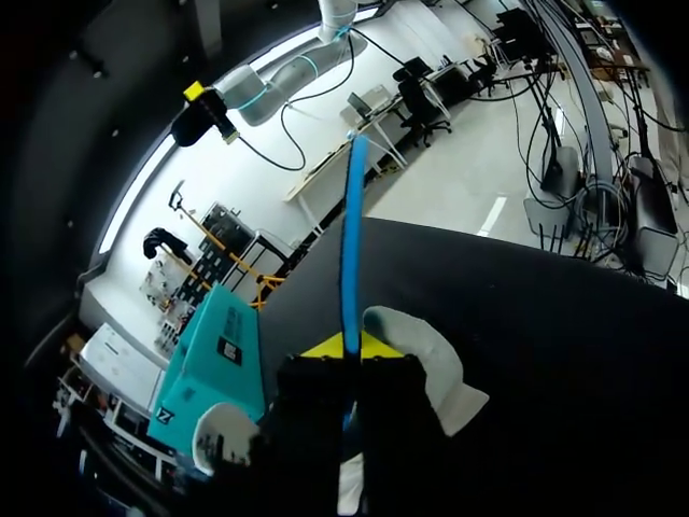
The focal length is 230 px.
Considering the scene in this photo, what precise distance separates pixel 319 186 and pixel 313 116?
104.0 cm

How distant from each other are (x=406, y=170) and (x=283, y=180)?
5.256ft

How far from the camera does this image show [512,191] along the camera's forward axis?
1190 mm

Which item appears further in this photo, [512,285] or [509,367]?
[512,285]

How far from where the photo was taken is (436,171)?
2109mm

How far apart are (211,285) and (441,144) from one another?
334.6cm

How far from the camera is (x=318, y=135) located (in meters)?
2.848

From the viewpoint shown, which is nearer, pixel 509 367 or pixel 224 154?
pixel 509 367

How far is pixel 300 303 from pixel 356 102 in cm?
301.5

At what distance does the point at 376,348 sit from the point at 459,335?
14.0 centimetres

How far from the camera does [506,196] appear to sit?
121.2cm

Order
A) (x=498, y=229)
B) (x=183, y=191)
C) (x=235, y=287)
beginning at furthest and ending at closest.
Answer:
(x=235, y=287) > (x=183, y=191) > (x=498, y=229)

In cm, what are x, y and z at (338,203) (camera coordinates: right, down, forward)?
(-15.1, -72.8, 320.8)

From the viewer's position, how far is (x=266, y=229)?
2.896 m

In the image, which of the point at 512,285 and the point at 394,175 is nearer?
the point at 512,285

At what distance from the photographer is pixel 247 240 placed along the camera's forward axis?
2.484 meters

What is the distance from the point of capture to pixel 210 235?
6.802ft

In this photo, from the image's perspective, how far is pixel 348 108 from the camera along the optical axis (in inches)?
112.73

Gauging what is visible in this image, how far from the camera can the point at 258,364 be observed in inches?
16.19

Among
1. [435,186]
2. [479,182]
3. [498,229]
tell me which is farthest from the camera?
[435,186]

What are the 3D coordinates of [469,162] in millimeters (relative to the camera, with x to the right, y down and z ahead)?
(1130, -857, 1787)

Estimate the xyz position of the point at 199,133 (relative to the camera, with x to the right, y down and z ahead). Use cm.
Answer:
(-26.6, -21.5, 29.7)

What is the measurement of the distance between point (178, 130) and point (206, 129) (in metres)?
0.057
